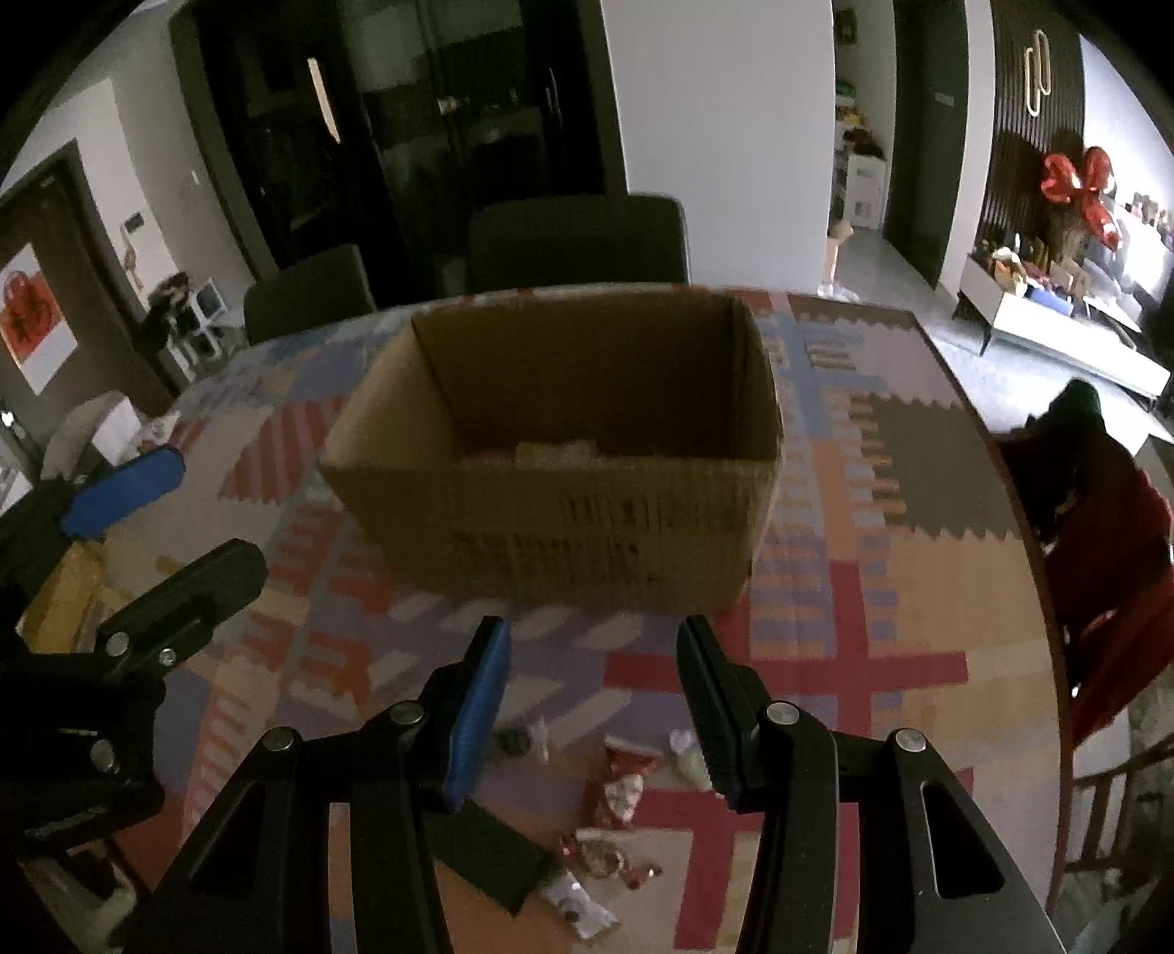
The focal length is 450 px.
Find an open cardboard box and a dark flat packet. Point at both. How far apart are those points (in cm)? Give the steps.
Open cardboard box: at (587, 514), depth ≈ 20.4 cm
Dark flat packet: at (491, 851), depth ≈ 20.6 cm
Offset across the image ≈ 21.0 cm
Depth offset = 20.6 − 20.4 = 0.2 cm
Total distance = √(offset across the image² + depth offset²) = √(21.0² + 0.2²) = 21.0 cm
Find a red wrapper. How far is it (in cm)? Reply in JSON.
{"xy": [624, 778], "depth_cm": 22.0}
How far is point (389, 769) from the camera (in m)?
0.061
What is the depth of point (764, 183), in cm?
98.4
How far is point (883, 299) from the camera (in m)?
1.866
